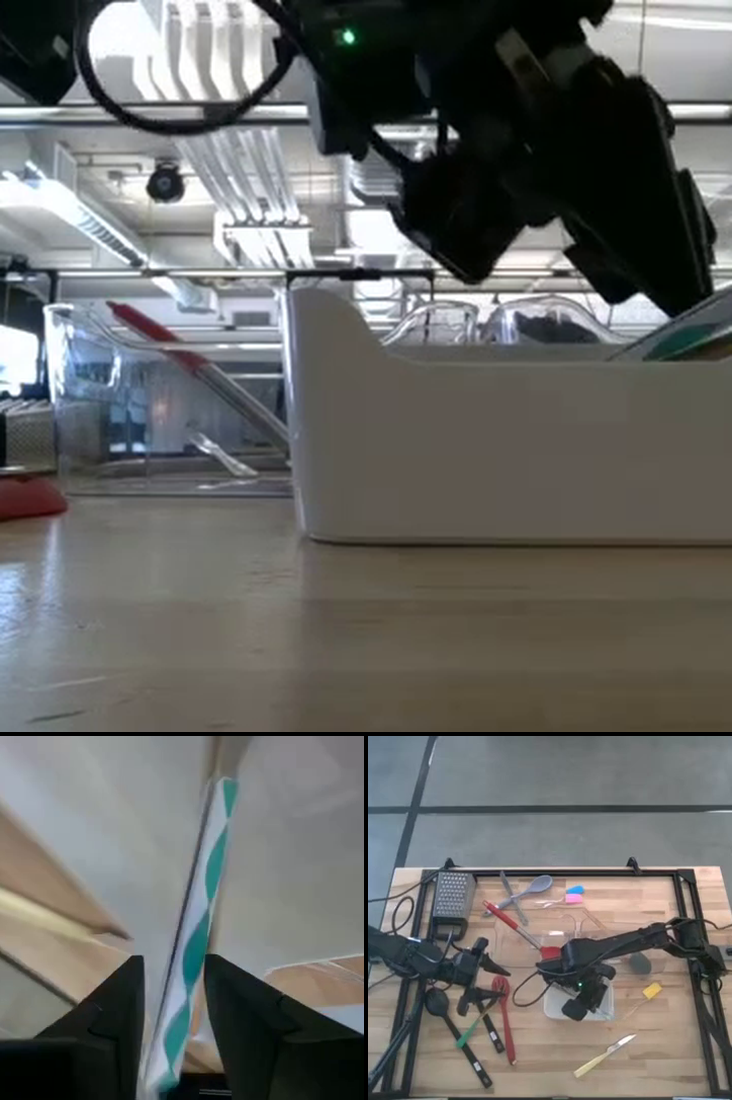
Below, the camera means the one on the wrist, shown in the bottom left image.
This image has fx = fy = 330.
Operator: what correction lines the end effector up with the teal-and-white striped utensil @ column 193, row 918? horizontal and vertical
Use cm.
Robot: right 0.3 and up 1.8
